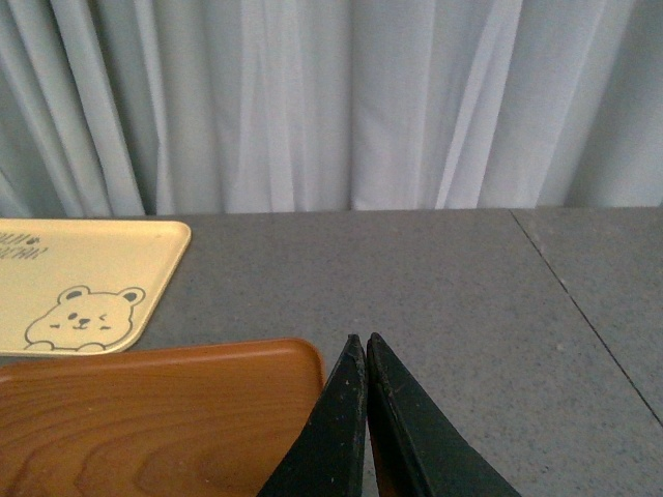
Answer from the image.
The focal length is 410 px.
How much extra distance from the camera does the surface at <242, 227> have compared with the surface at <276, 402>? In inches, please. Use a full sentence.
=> Compared with the surface at <276, 402>, the surface at <242, 227> is farther from the lens by 9.0 inches.
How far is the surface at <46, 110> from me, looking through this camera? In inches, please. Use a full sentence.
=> The distance from the camera to the surface at <46, 110> is 19.6 inches.
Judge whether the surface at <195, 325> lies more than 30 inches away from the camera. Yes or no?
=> no
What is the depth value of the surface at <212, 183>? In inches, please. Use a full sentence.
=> From where the picture was taken, the surface at <212, 183> is about 23.2 inches away.
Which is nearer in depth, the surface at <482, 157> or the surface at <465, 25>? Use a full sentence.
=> Between the surface at <482, 157> and the surface at <465, 25>, the one that comes first in depth is the surface at <465, 25>.
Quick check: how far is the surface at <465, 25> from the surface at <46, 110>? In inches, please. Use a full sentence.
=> The distance separating the surface at <465, 25> and the surface at <46, 110> is roughly 19.7 inches.
